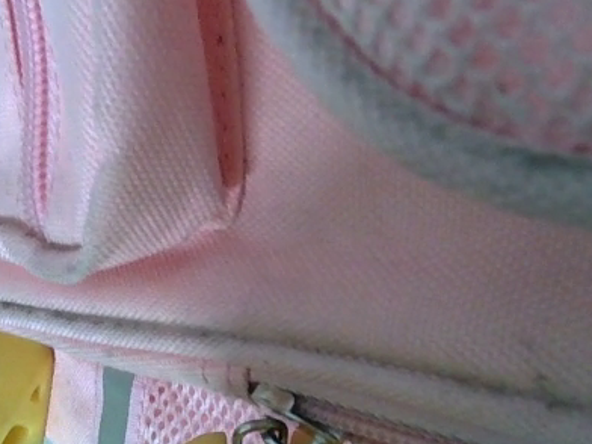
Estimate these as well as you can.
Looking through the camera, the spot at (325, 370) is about 8.3 centimetres away.
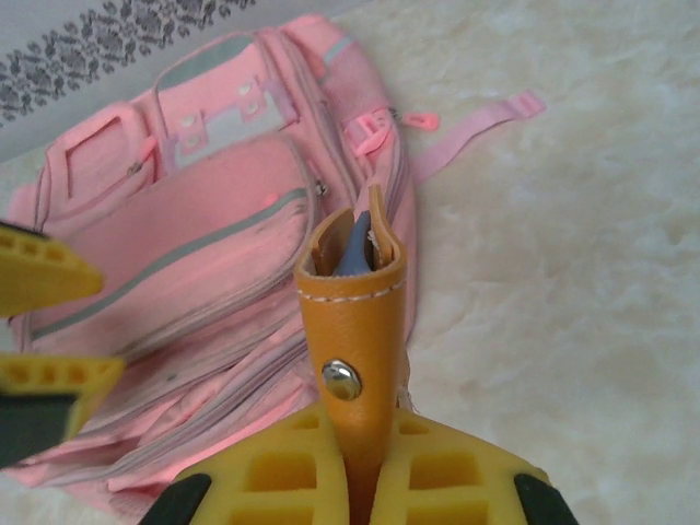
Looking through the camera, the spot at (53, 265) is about 23.0 centimetres away.
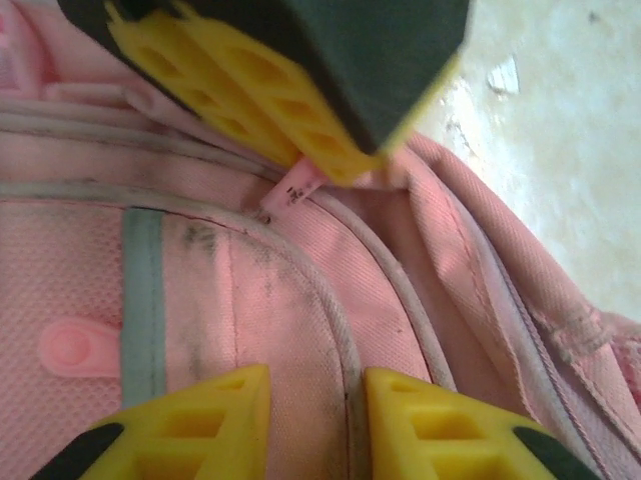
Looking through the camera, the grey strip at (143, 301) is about 8.9 centimetres away.
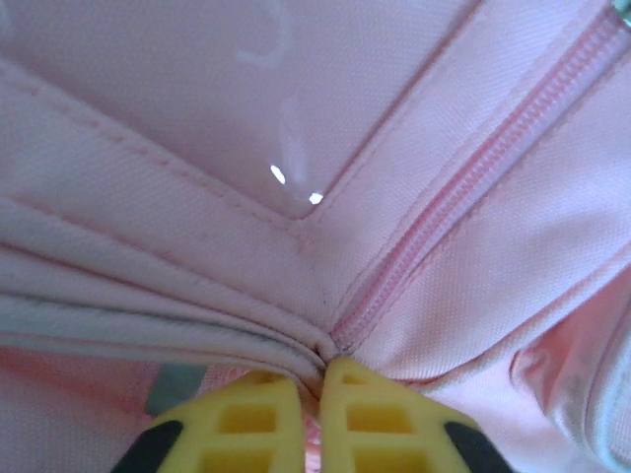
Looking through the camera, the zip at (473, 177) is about 9.0 centimetres away.
